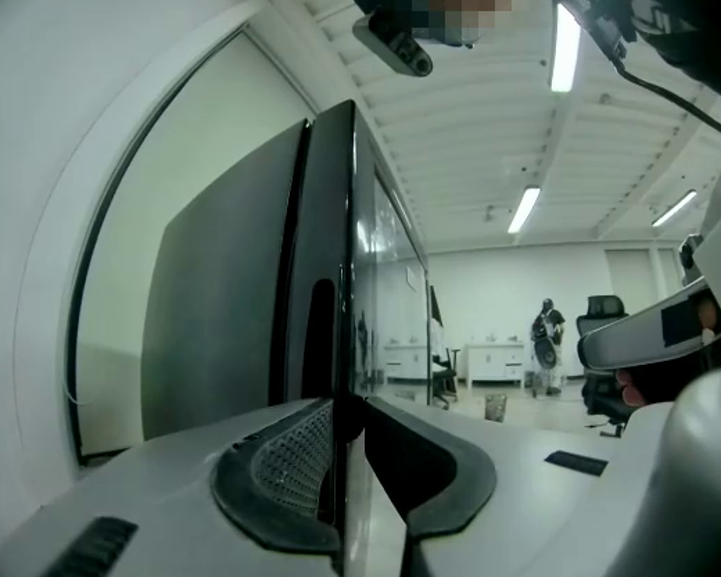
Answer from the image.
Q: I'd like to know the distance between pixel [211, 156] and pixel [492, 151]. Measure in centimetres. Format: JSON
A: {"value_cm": 283.9}
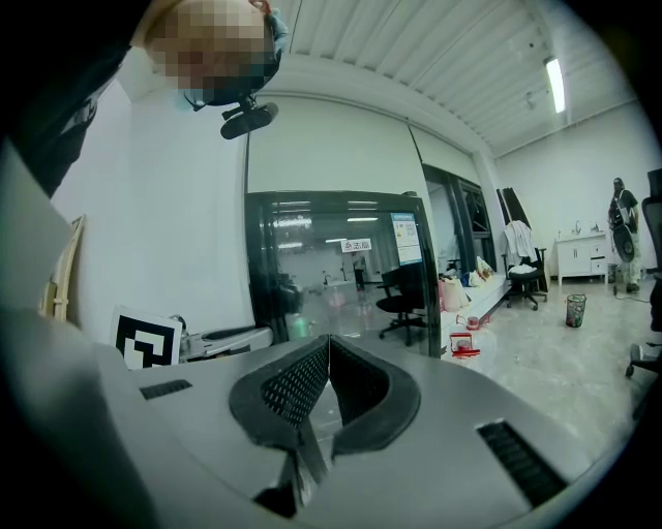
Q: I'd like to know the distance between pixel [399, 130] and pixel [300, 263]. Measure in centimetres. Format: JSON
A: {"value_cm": 219.8}
